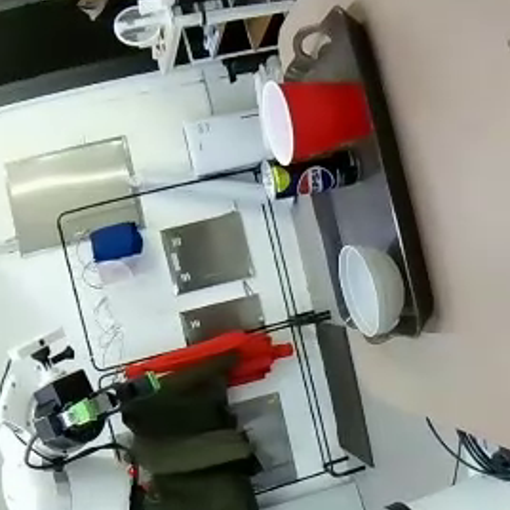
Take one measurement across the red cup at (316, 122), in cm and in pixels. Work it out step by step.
True span: about 8.4 cm
Edges: (316, 82), (316, 155)
Span in the image = 155 - 82 = 73 px
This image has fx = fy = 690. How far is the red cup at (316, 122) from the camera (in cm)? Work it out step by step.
Distance from the camera = focal length * true span / span in the image = 690 * 8.4 / 73 = 79.4 cm
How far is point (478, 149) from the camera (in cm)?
56.9
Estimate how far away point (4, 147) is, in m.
3.894
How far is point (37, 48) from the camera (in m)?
3.932
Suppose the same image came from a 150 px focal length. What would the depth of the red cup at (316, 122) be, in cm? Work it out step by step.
Distance from the camera = focal length * true span / span in the image = 150 * 8.4 / 73 = 17.3 cm
